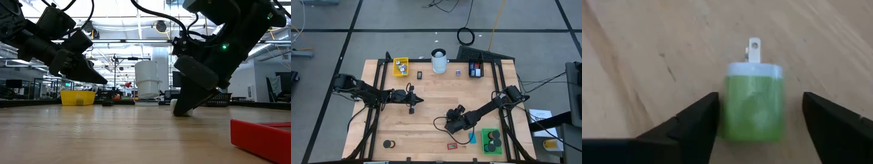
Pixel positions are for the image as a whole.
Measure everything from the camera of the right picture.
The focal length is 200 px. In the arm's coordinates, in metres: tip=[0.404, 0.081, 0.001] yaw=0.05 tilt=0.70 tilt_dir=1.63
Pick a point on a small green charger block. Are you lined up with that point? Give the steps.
Small green charger block: pixel (752, 98)
Going straight down, the gripper lands at: (759, 99)
Gap right in the picture ≈ -0.005 m
Gap up in the picture ≈ -0.003 m
Picture right, in the arm's axes = (cos(yaw), sin(yaw)) = (cos(0.05), sin(0.05)) = (0.999, 0.050)
Picture up, in the arm's axes = (-sin(yaw), cos(yaw)) = (-0.050, 0.999)
Move = gap right · picture right + gap up · picture up = -0.005 · (0.999, 0.050) + (-0.003) · (-0.050, 0.999) = (-0.005, -0.003) m
New position = tip + move = (0.404, 0.081) + (-0.005, -0.003) = (0.399, 0.078) m
Length of the move = √((-0.005)² + (-0.003)²) = 0.006 m
Lined up (within 0.02 m)? 0.006 < 0.02, so yes
